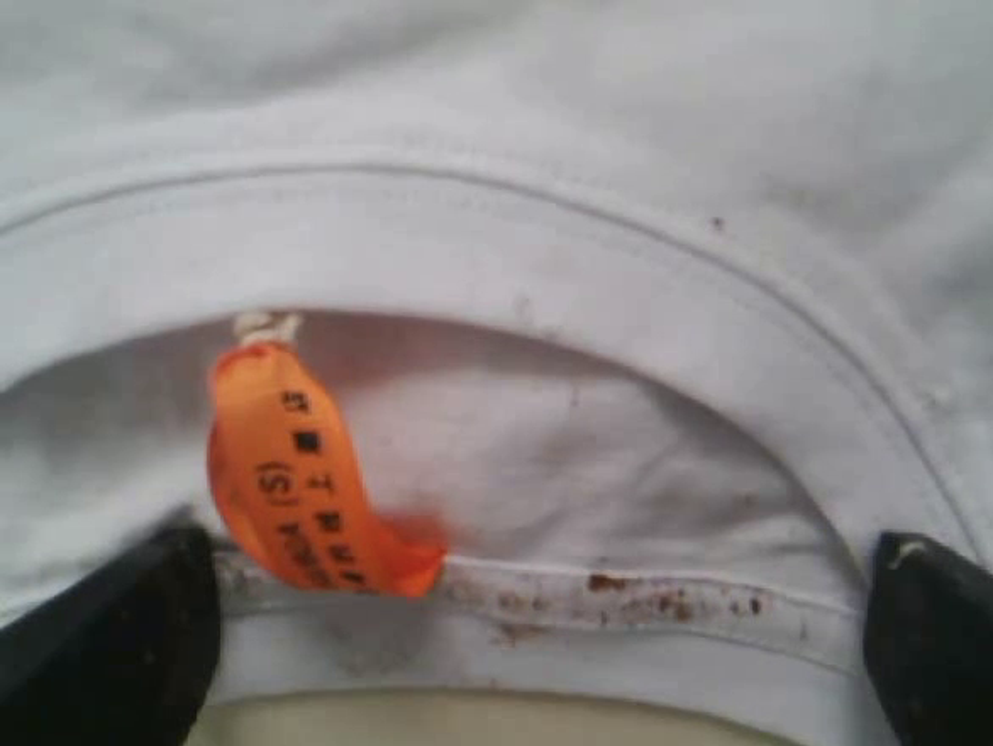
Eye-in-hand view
<question>What direction, left or right, puts the gripper in line with the orange neck tag?</question>
<answer>left</answer>
<question>Up or down, and how much, to bring the fingers in line with the ribbed collar in the wrist camera picture? I need it in centimetres.</question>
<answer>up 4.8</answer>
<question>If I'm looking through this camera, how far away is the orange neck tag? I need it in centimetres. Leave out the unit.</question>
<answer>9.4</answer>
<question>How far forward must the end effector still travel before its fingertips come level with the ribbed collar? I need it in centimetres. Leave out the unit.</question>
<answer>0.5</answer>
<question>Should the gripper go up or down in the onboard camera view so it's aimed squarely at the orange neck tag?</question>
<answer>up</answer>
